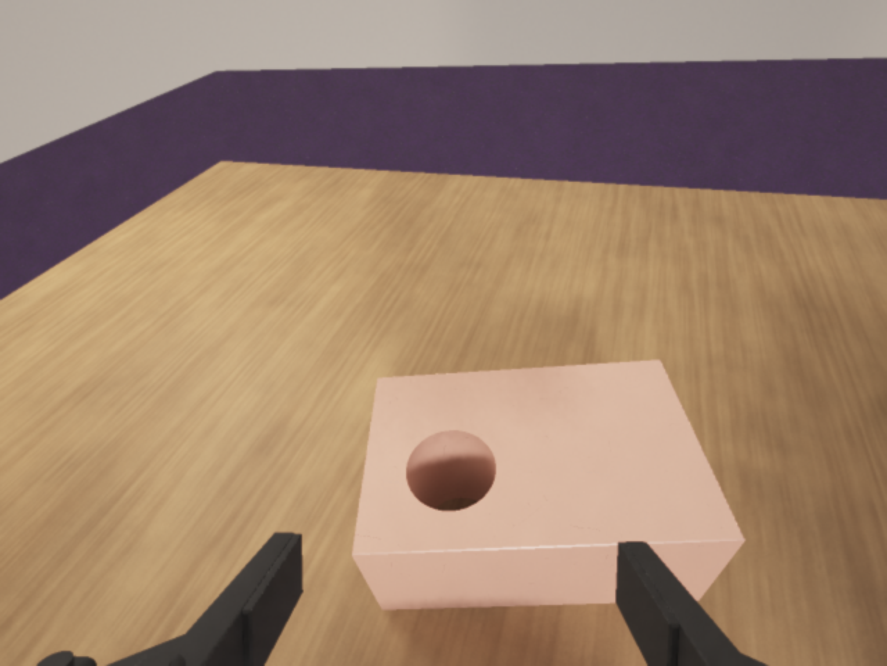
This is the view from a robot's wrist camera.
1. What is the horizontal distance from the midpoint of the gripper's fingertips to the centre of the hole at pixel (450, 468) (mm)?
approximately 65 millimeters
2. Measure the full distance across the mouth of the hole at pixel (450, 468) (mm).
approximately 39 millimeters
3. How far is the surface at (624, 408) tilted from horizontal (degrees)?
approximately 0 deg
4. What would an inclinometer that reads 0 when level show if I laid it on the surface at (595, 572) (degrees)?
approximately 90 deg
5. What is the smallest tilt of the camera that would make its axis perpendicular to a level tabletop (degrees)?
approximately 48 deg
